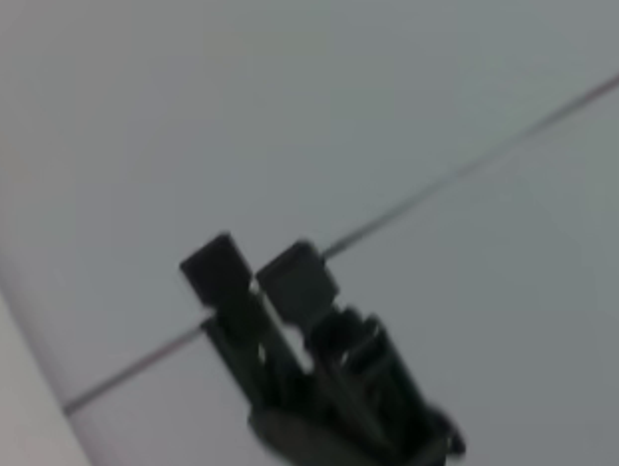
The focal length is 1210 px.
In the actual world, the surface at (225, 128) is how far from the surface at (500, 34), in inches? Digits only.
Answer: 7.1
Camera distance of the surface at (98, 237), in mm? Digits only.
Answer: 756
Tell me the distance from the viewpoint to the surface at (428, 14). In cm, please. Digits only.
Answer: 74.9
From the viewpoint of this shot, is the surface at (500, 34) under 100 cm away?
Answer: yes
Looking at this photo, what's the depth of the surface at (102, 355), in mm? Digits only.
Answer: 742
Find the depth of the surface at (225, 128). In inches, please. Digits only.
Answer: 29.8
